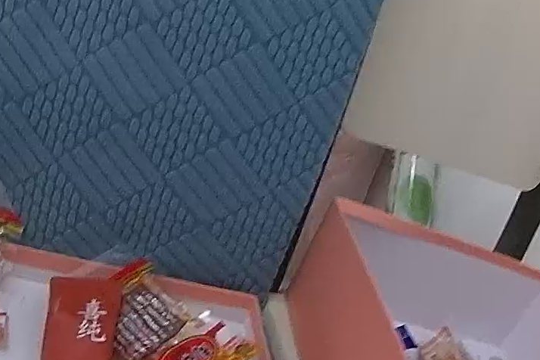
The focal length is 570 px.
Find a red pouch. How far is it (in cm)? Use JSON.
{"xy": [83, 307], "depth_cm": 44.6}
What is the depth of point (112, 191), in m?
0.490
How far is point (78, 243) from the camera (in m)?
0.507
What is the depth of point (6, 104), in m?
0.435
